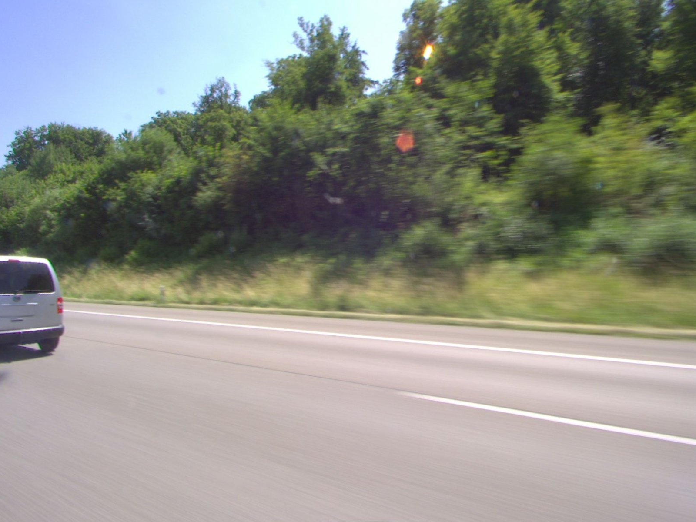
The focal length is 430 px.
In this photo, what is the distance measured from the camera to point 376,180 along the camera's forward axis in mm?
23988

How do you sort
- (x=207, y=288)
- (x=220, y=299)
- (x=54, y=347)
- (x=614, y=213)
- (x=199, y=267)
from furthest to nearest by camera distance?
(x=199, y=267) > (x=207, y=288) > (x=220, y=299) > (x=614, y=213) > (x=54, y=347)

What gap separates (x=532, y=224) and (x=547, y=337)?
919 cm

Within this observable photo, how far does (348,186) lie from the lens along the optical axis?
27.1m

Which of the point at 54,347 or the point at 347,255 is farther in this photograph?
the point at 347,255

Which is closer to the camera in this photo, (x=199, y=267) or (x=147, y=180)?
(x=199, y=267)

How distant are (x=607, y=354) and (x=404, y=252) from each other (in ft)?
45.8

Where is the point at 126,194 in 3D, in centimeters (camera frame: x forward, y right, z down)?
(3893, -1940, -559)

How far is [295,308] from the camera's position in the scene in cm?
1733

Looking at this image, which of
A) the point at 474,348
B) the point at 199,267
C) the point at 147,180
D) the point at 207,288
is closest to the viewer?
the point at 474,348

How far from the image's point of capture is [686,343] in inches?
355

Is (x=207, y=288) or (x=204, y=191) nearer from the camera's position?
(x=207, y=288)

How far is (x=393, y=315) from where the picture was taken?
51.5 ft

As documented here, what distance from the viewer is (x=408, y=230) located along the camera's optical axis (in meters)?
23.8

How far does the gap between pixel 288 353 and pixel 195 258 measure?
25.2m

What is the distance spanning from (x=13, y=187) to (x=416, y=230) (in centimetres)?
6870

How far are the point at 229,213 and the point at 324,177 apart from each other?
8579mm

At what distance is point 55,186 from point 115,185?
15.9 meters

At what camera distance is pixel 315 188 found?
91.7 ft

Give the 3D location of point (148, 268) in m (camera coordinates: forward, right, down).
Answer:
(32.31, -14.56, 0.51)

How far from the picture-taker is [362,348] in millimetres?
8734

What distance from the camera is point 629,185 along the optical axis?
60.1 feet

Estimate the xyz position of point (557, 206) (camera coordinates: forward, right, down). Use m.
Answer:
(20.38, 10.24, -2.56)
